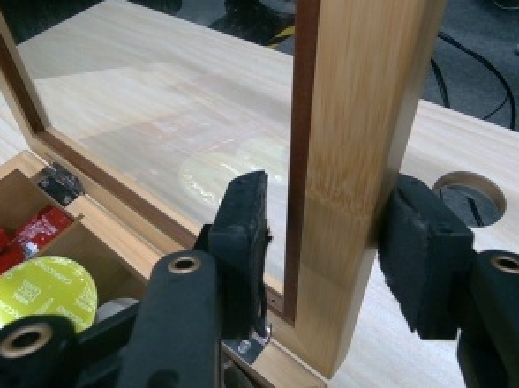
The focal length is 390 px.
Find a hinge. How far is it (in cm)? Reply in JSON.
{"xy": [59, 182], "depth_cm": 22.4}
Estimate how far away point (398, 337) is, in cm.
22.0
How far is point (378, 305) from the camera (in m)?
0.233
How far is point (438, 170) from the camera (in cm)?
29.7
